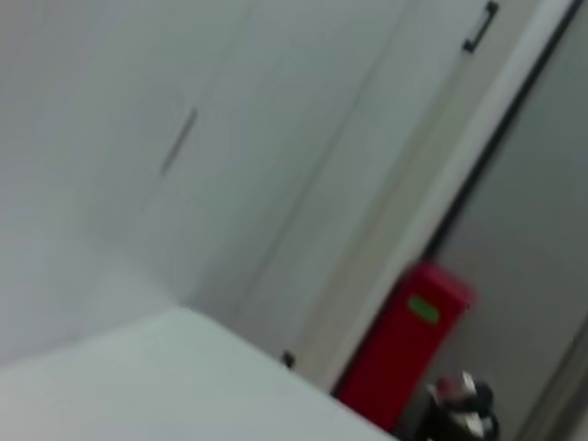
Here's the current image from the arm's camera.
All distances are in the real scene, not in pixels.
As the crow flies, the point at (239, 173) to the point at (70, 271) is 0.18 m.
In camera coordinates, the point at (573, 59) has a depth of 1.91 m.
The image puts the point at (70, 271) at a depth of 0.51 m.
